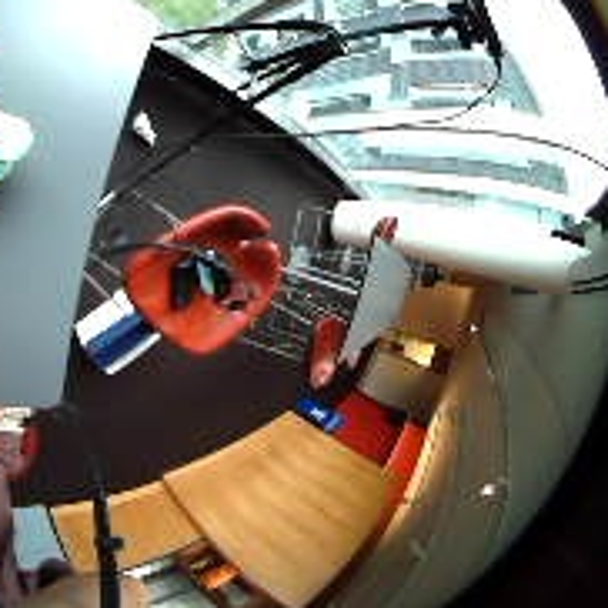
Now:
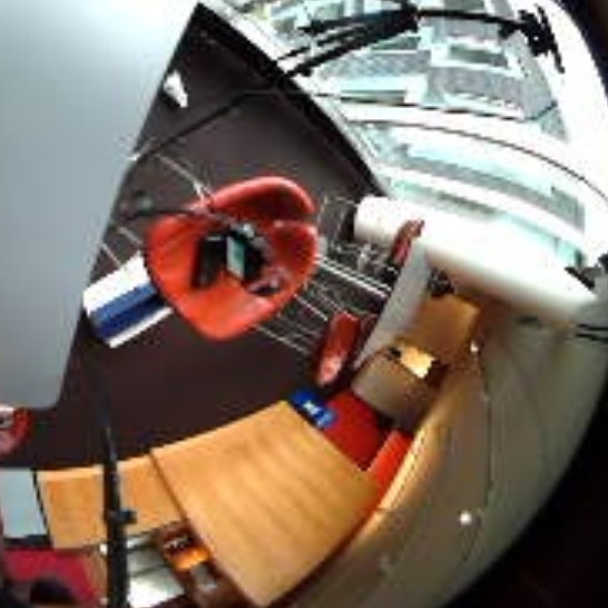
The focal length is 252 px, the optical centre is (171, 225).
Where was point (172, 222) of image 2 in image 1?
[144, 254]
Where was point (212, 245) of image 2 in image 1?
[183, 270]
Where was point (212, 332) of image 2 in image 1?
[194, 347]
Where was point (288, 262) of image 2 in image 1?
[256, 276]
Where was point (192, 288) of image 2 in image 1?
[170, 311]
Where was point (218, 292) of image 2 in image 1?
[196, 311]
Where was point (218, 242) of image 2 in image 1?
[189, 266]
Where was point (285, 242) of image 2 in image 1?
[251, 259]
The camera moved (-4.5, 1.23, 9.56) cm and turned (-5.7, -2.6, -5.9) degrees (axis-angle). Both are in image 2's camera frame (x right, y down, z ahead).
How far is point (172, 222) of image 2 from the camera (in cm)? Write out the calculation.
In image 1: (144, 254)
Lens distortion: small
With the camera's turn undone = (144, 254) rotated by (5.7, 2.6, 5.9) degrees = (154, 226)
Parallax in x = 154 - 172 = -18 px
Pixels from centre = 154 - 171 = -17 px
Depth = (focal length * move right - pixels from centre * move ahead) / parallax = (252 * (-4.5) - (-17) * 9.56) / (-18) = (-1134 - (-162.52)) / (-18) = -971.48 / (-18) = 54.0 cm
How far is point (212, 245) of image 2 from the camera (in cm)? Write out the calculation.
In image 1: (183, 270)
Lens distortion: small
With the camera's turn undone = (183, 270) rotated by (5.7, 2.6, 5.9) degrees = (191, 246)
Parallax in x = 191 - 212 = -21 px
Pixels from centre = 191 - 171 = 20 px
Depth = (focal length * move right - pixels from centre * move ahead) / parallax = (252 * (-4.5) - 20 * 9.56) / (-21) = (-1134 - 191.2) / (-21) = -1325.2 / (-21) = 63.1 cm
